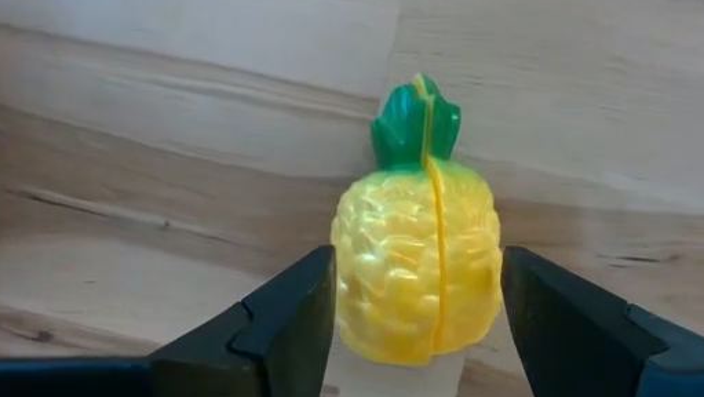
Measure the straight-line distance from the point at column 528, row 356 to the point at column 598, row 168. Answer in centimeters. Answer: about 8.0 centimeters
What is the Euclidean distance between the point at column 244, row 240 and the point at column 400, row 50 (centimeters)? Answer: about 8.3 centimeters
Need depth of the point at column 400, row 50 from the camera. Answer in centimeters. Answer: about 14.5 centimeters
If you measured from the camera, would the point at column 46, row 337 or the point at column 528, row 356 be closer? Answer: the point at column 528, row 356
What's the camera's distance to the point at column 80, row 160 (centimeters)? Answer: about 16.2 centimeters
What is the distance between the camera and the point at column 598, row 168 (centimeters)? Answer: about 14.0 centimeters
What is the direct line distance between the point at column 656, row 133 and the point at column 46, row 337 (centimeters)? Answer: about 22.3 centimeters
I want to know how far the point at column 244, row 240 is from the camera. Answer in centimeters. Answer: about 15.6 centimeters
